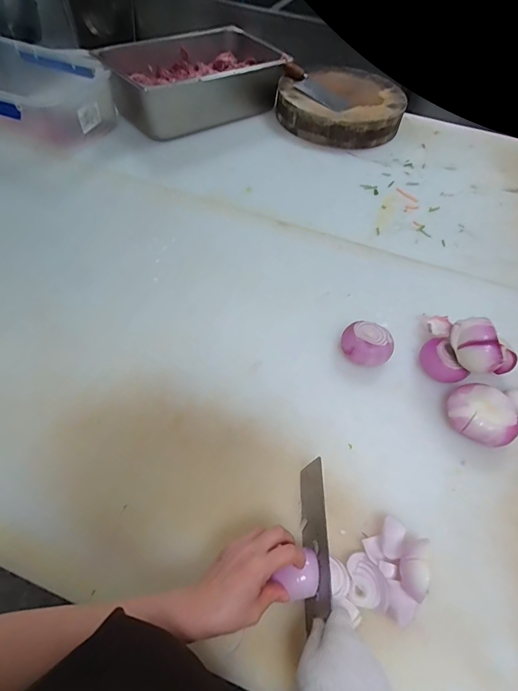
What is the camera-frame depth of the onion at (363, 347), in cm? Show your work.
Opposite edges: (339, 344), (394, 344)
Actual span parallel to the image plane ≈ 9.7 cm
Span in the image = 394 - 339 = 55 px
Focal length ≈ 350 px
Depth = focal length * actual span / span in the image = 350 * 9.7 / 55 = 61.7 cm
